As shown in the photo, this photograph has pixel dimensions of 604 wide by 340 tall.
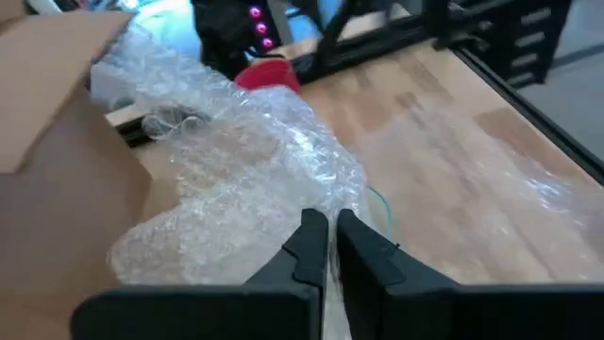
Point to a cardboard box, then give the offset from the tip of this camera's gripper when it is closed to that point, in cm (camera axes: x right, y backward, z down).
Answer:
[57,112], offset (-17.7, -9.4, -6.0)

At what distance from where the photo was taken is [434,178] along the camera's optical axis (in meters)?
0.366

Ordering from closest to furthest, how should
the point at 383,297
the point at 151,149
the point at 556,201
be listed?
the point at 383,297, the point at 556,201, the point at 151,149

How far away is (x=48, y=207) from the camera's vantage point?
1.070 feet

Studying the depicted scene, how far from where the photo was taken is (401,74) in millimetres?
518

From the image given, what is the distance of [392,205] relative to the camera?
1.184ft

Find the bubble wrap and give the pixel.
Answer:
[236, 179]

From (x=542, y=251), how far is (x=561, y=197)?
68mm

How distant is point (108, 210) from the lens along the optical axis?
414 millimetres

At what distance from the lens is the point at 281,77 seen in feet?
1.422

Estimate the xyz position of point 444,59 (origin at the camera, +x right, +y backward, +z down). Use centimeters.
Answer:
(23.4, -50.6, -18.9)

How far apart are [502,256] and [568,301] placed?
0.308 metres

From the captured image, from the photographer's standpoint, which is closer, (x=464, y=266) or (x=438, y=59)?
(x=464, y=266)

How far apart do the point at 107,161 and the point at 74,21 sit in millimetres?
188

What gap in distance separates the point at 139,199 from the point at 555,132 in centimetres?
58.3

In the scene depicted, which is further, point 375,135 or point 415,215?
point 375,135

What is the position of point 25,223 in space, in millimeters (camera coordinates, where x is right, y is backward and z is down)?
(-276, -299, 50)

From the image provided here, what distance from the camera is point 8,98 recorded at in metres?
0.215

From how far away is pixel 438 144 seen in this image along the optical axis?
398 millimetres
